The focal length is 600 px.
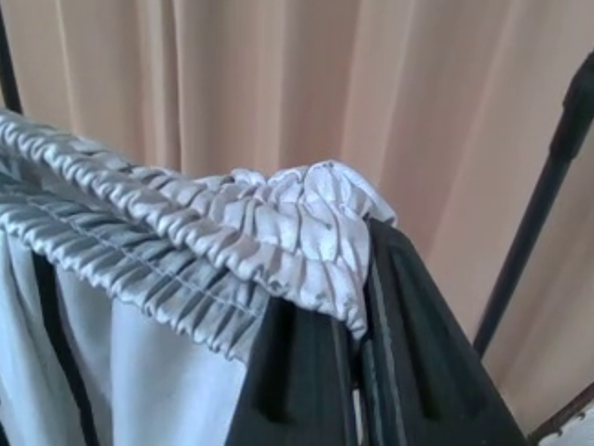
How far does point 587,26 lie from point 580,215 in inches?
11.26

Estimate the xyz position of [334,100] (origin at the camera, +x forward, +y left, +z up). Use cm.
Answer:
(91.7, -5.7, 18.3)

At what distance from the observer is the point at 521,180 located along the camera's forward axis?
884 millimetres

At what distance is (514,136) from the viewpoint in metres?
0.844

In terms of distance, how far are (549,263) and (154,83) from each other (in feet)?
2.354

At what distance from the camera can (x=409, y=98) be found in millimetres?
875

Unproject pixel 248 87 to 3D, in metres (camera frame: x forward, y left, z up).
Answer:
(0.970, 0.076, 0.214)

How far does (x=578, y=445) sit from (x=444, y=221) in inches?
16.04

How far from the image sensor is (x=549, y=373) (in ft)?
3.616

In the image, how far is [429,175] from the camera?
0.938 metres

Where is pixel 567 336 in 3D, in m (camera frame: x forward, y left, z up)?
(1.039, -0.478, -0.202)

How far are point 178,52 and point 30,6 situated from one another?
0.949ft

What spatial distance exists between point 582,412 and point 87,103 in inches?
36.94

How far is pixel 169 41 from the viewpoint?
975 mm

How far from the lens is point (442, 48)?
81.4 cm

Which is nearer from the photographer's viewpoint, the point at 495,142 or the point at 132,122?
the point at 495,142

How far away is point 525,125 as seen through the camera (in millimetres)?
827

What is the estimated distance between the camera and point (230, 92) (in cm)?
97.9

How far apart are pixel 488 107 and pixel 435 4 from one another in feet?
0.514
